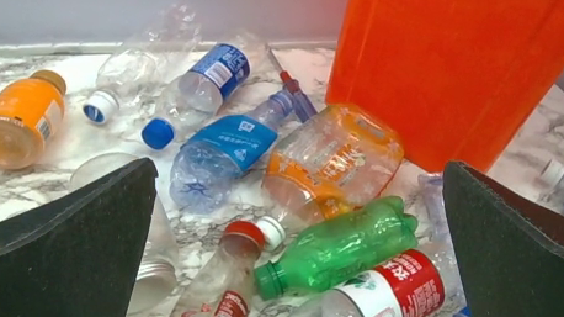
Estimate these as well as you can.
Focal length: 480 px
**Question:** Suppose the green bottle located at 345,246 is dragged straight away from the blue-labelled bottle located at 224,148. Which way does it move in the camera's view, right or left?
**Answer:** right

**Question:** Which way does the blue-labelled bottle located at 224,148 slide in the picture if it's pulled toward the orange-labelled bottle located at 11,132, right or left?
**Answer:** left

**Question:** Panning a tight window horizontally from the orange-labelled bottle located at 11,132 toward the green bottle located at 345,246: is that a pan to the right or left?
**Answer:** right

